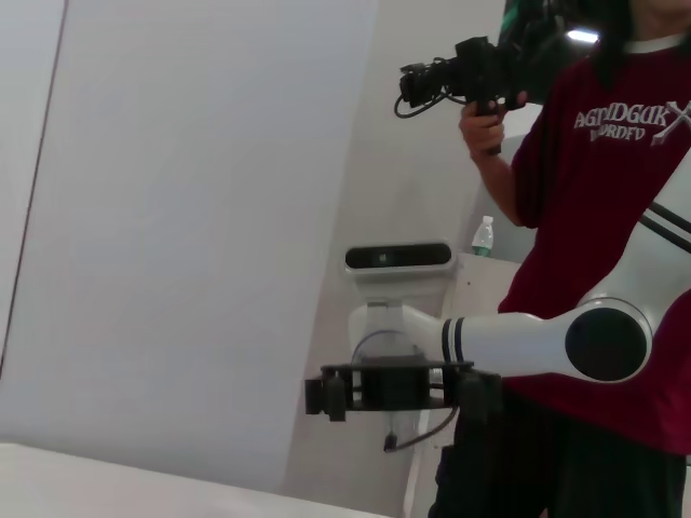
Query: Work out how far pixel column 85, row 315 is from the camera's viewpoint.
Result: 89.7 cm
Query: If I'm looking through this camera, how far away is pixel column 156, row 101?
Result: 88.2 cm
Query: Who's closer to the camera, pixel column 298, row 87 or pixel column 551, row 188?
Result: Pixel column 298, row 87
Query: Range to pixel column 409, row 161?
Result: 193.3 cm
